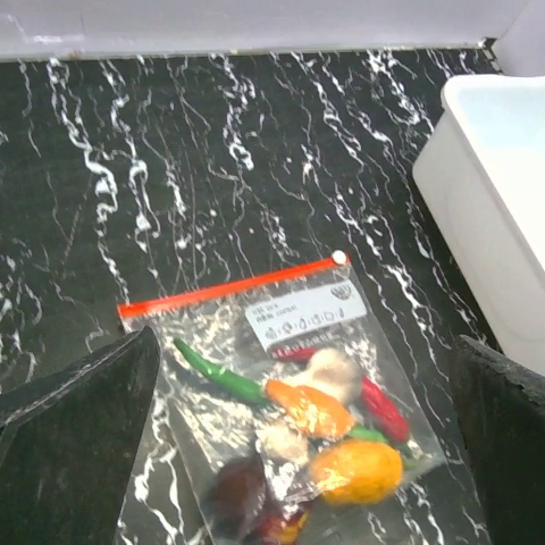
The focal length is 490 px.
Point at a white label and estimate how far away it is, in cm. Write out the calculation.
Position in the image: (303, 311)
Endpoints: (299, 292), (312, 330)
Span in the image = √((312 − 299)² + (330 − 292)²) = 40 px
True span ≈ 4.6 cm
Distance from the camera = focal length × true span ÷ span in the image = 490 × 4.6 ÷ 40 = 56.4 cm
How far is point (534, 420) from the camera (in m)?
0.089
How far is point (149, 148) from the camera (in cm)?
58.0
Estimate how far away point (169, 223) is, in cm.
54.4
